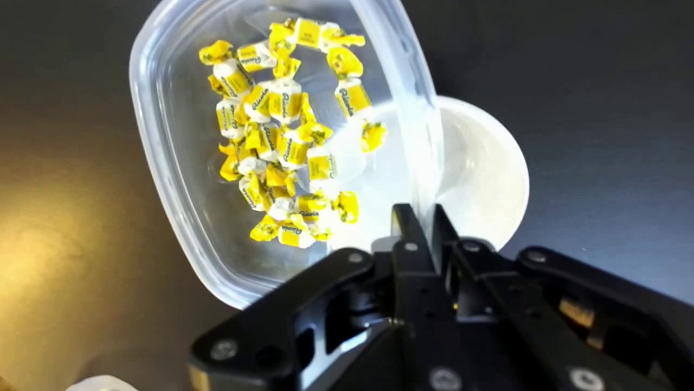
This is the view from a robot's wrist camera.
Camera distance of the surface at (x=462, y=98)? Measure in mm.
329 mm
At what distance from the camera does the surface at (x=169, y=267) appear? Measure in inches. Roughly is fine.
17 in
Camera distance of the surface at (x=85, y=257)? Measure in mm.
437 mm
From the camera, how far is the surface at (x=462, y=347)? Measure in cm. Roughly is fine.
8 cm
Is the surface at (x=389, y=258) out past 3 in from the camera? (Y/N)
Y
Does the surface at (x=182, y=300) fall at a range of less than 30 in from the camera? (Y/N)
Y
